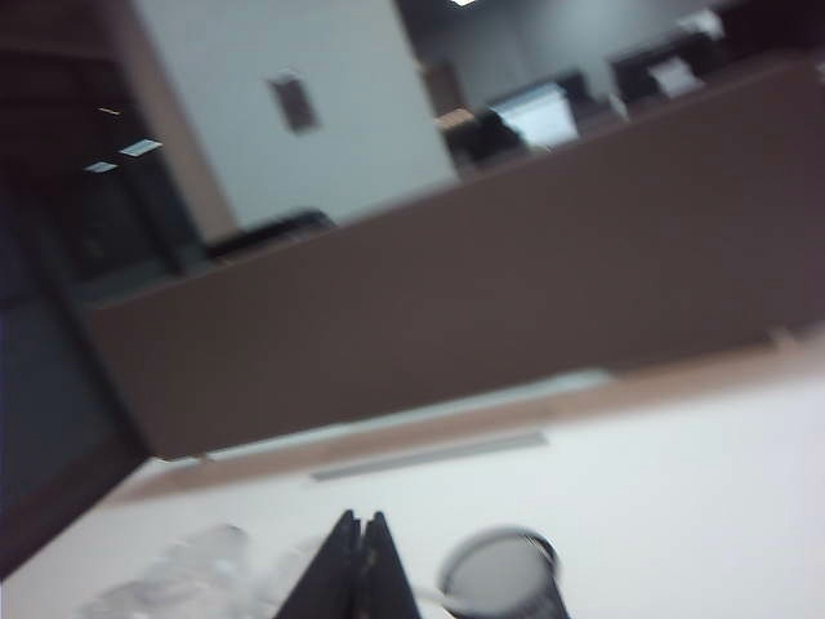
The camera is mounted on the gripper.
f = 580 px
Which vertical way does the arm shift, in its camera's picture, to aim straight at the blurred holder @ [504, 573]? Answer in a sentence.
To point right at the blurred holder @ [504, 573], the image-frame shift for the gripper is down.

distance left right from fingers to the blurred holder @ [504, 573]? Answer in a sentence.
Seen from the wrist camera, the blurred holder @ [504, 573] is offset from the fingertips by 0.070 m right.

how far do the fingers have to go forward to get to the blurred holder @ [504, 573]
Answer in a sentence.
Along the tool axis, the blurred holder @ [504, 573] sits beyond the tool tip by 0.222 m.

